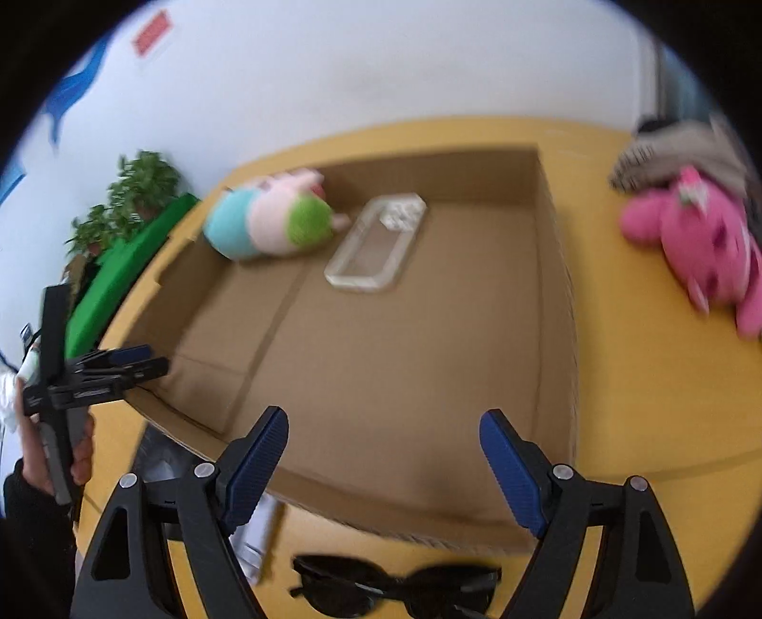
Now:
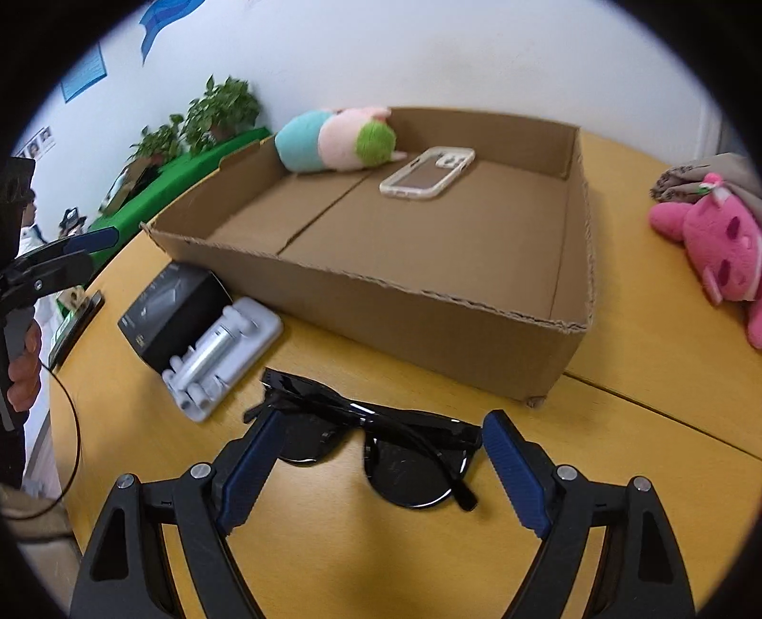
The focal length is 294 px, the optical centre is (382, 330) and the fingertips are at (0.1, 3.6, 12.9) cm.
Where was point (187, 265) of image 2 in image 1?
[167, 437]
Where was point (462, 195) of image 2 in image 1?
[421, 264]
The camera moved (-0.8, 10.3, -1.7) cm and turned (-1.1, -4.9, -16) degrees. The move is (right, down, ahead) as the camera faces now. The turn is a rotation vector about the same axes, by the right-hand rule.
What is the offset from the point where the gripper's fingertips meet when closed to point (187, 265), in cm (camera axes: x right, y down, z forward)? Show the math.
Same point in image 1: (167, 437)
Lens distortion: too large to triangulate
Estimated depth ≈ 23.9 cm
Right of the camera ≈ -19.3 cm
Down from the camera ≈ -6.4 cm
From the fingertips = (right, down, depth) − fingertips = (-19.3, -6.4, 23.9) − (0.1, 3.6, 12.9) = (-19.4, -10.0, 11.0) cm
Would closing now pinch that exact spot? no
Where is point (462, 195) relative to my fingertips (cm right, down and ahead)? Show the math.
Same point in image 1: (421, 264)
Lens distortion: too large to triangulate
Estimated depth ≈ 29.6 cm
Right of the camera ≈ 8.9 cm
Down from the camera ≈ -15.0 cm
From the fingertips = (right, down, depth) − fingertips = (8.9, -15.0, 29.6) − (0.1, 3.6, 12.9) = (8.8, -18.6, 16.7) cm
Would closing now pinch that exact spot? no
